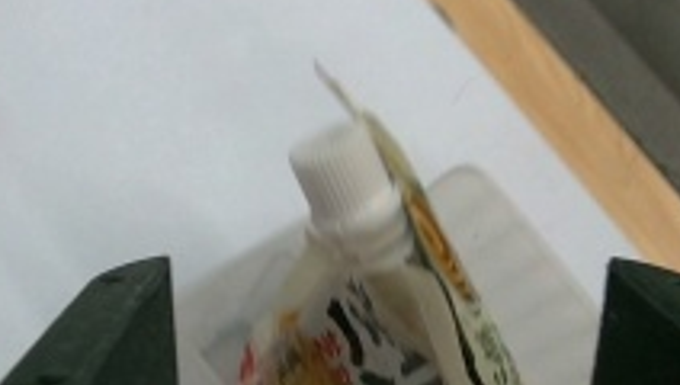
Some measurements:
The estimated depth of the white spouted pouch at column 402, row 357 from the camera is 5.9in.
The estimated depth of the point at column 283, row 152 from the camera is 13.1in.
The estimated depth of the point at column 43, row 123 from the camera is 11.6in.
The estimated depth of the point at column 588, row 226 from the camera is 15.3in.
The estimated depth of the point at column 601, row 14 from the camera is 62.2in.
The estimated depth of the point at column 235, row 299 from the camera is 11.1in.
